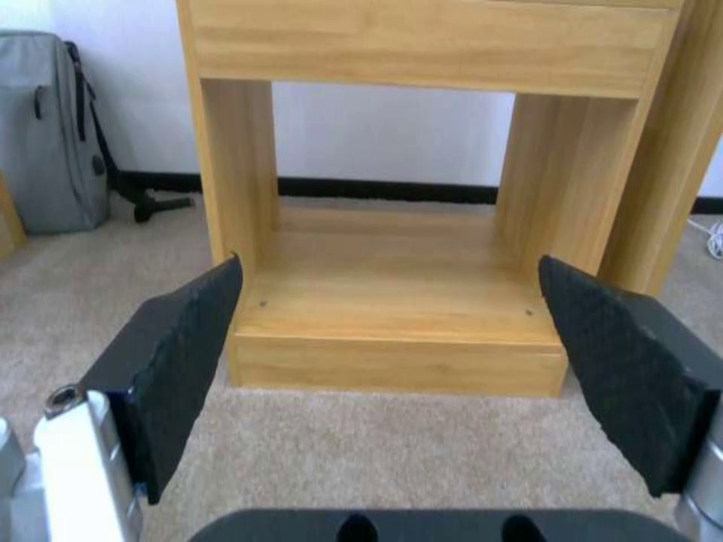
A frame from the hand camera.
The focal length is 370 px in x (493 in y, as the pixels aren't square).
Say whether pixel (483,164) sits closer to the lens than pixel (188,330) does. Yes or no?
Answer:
No
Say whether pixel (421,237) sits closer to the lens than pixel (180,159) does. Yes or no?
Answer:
Yes
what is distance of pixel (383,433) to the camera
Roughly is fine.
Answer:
59 cm
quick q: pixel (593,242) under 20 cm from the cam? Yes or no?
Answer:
No
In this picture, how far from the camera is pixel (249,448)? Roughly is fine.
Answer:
57 cm
